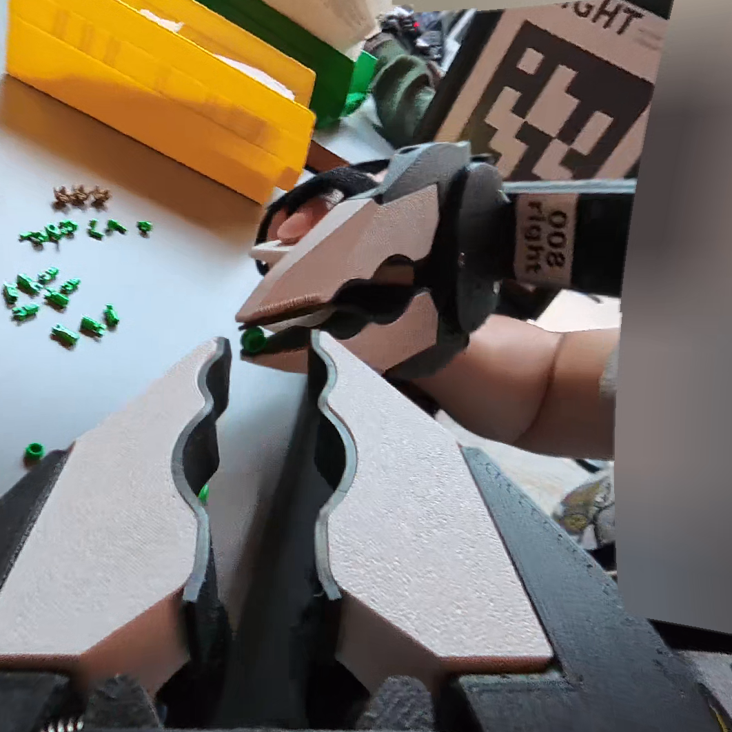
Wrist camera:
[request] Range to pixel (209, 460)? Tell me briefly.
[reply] 0.103 m or so.
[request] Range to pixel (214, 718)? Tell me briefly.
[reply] 0.185 m or so.
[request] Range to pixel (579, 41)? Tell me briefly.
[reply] 0.603 m or so.
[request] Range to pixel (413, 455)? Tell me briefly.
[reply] 0.095 m or so.
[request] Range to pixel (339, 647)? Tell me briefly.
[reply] 0.072 m or so.
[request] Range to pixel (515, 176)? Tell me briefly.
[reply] 0.663 m or so.
